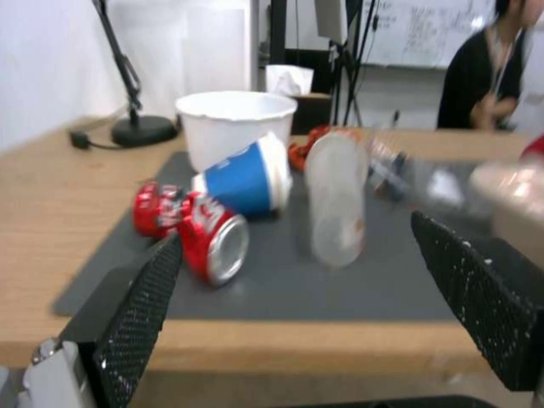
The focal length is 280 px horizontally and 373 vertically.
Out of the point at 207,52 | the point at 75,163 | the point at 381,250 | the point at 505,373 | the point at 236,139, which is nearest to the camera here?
the point at 505,373

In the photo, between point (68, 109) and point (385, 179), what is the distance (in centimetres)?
86.7

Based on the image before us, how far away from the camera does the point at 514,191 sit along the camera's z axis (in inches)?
14.57

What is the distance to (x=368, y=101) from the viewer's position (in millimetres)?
2803

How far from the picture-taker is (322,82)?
102.38 inches

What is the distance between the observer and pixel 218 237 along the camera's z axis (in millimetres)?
269

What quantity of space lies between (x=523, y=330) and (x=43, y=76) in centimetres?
102.9

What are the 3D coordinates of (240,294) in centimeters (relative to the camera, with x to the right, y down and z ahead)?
(-3.0, 6.7, 28.2)

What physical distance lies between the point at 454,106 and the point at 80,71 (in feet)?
6.47

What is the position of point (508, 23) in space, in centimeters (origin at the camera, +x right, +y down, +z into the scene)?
(137.3, -79.3, 158.5)

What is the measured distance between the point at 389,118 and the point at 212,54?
2585 millimetres

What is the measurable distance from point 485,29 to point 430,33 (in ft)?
2.58

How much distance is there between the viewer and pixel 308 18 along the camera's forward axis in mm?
2486

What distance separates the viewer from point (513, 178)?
0.37 meters

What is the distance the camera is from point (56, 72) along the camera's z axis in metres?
0.77

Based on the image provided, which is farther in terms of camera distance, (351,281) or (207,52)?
(207,52)

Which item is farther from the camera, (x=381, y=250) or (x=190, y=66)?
(x=190, y=66)

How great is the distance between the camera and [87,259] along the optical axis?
321 mm

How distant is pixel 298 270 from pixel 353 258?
0.06 metres

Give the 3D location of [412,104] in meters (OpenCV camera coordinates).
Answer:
(1.455, -0.784, 2.820)

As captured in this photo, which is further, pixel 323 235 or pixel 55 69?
pixel 55 69

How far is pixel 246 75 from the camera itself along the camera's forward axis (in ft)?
2.50

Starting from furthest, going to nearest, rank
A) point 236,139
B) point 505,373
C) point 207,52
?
point 207,52 > point 236,139 > point 505,373
